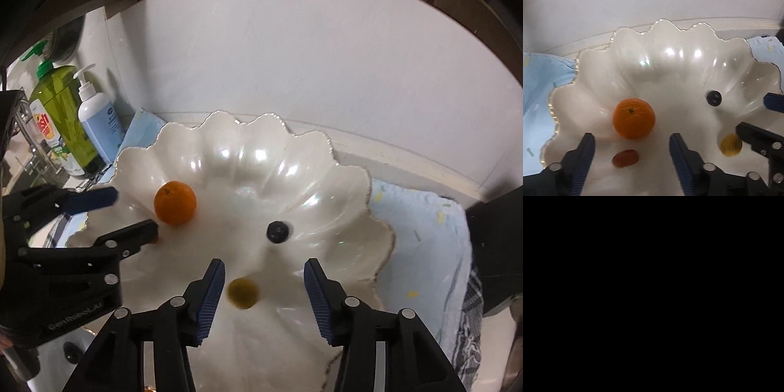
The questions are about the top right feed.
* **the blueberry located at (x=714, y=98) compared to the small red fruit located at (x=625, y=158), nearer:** The small red fruit.
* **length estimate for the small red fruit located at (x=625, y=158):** 30mm.
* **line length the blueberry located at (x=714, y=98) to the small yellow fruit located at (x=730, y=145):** 70mm.
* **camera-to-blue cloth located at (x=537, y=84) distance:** 215mm.
